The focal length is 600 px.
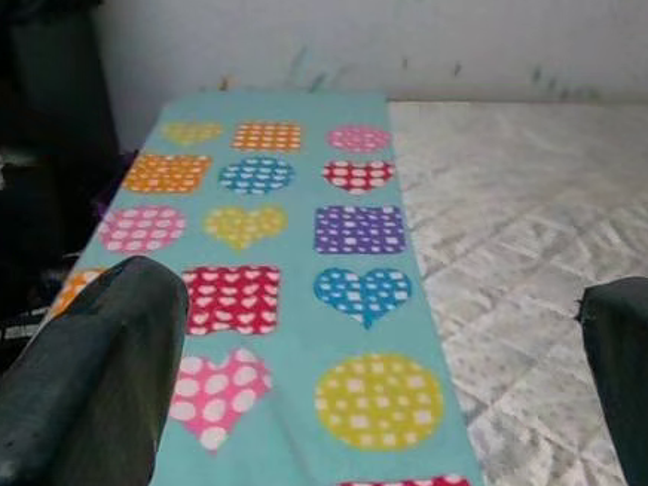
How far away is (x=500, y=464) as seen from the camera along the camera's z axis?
541 mm

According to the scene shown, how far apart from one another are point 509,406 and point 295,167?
1.925ft

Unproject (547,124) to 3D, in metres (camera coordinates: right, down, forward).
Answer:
(0.463, -0.245, 1.255)

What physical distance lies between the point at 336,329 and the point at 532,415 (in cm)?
23.3

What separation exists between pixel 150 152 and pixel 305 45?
0.447 m

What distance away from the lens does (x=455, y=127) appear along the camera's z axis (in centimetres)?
123.2

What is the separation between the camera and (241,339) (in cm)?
68.2

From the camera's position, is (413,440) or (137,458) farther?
(413,440)

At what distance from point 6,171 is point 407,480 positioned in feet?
2.992

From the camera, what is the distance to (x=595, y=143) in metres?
1.173

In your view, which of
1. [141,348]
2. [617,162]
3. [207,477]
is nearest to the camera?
[141,348]

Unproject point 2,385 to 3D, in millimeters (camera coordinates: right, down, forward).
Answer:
(-34, 15, 63)

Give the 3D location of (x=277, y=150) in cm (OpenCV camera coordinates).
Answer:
(-8.5, -16.5, 110.4)

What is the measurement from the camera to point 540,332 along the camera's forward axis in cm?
69.8

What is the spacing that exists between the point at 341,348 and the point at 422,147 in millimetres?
583

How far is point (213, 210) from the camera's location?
0.925 meters

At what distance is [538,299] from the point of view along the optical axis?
75.1 centimetres

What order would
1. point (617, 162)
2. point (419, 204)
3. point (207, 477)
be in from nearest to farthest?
1. point (207, 477)
2. point (419, 204)
3. point (617, 162)

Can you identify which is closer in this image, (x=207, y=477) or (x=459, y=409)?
(x=207, y=477)

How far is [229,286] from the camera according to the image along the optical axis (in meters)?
0.767

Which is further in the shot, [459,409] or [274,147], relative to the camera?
[274,147]

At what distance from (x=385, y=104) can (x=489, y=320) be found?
70.8 centimetres

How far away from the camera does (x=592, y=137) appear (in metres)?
1.195
